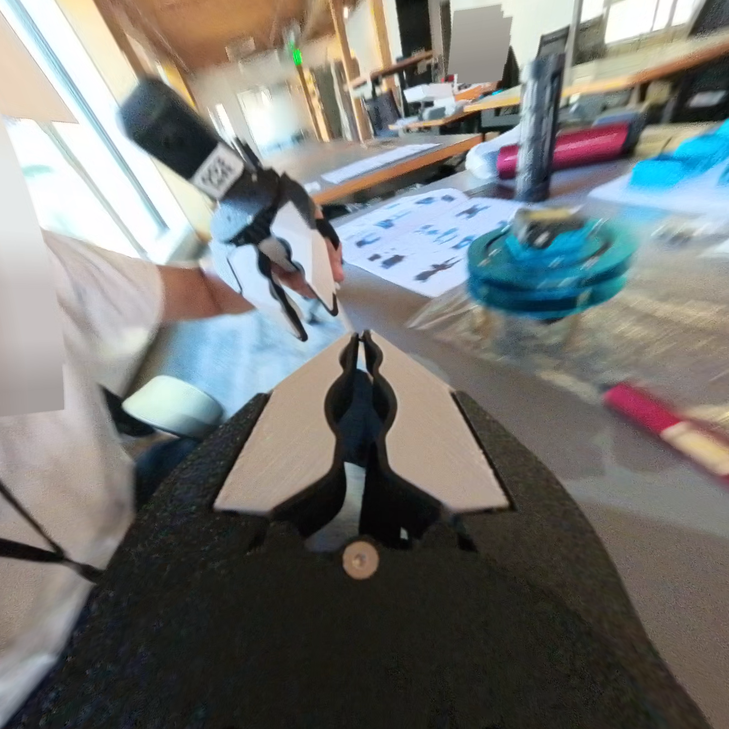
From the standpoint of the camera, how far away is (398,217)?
2.051 ft

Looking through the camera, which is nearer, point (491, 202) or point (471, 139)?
point (491, 202)

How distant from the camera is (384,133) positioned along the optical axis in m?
3.937

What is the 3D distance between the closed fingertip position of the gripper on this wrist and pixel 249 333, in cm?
207.6

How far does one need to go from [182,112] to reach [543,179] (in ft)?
1.694

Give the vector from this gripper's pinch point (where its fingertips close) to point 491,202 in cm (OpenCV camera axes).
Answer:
(23.2, -27.9, 40.4)

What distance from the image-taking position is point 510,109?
6.553 ft

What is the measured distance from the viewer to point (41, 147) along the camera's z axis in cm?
244.5

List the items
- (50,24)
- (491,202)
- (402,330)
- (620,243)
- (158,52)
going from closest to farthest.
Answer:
(620,243) → (402,330) → (491,202) → (50,24) → (158,52)

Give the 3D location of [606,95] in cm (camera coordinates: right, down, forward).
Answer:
(103.6, -115.5, 131.1)

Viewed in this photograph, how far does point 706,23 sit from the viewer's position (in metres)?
1.709

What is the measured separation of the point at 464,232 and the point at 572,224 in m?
0.290

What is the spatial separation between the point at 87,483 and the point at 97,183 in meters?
4.084

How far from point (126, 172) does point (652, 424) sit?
5202 millimetres

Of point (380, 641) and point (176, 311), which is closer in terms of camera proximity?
point (380, 641)

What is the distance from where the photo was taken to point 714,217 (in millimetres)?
337

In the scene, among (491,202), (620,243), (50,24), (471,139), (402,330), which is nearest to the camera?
(620,243)

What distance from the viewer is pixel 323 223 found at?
0.801 feet

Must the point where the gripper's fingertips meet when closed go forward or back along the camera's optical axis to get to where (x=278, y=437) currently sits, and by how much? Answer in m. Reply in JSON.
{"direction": "back", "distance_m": 0.072}

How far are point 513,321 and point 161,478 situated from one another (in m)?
0.455

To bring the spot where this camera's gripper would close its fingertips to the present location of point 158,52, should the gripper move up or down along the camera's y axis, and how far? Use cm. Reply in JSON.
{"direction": "up", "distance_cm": 498.1}

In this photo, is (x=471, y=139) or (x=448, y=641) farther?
(x=471, y=139)

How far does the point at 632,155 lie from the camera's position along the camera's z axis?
1.825ft

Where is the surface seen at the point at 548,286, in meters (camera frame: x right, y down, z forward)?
(0.128, -0.054, 0.213)

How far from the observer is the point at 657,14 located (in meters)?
3.151

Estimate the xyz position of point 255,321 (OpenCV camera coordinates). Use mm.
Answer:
(-765, -300, 2150)

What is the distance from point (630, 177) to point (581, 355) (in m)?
0.402
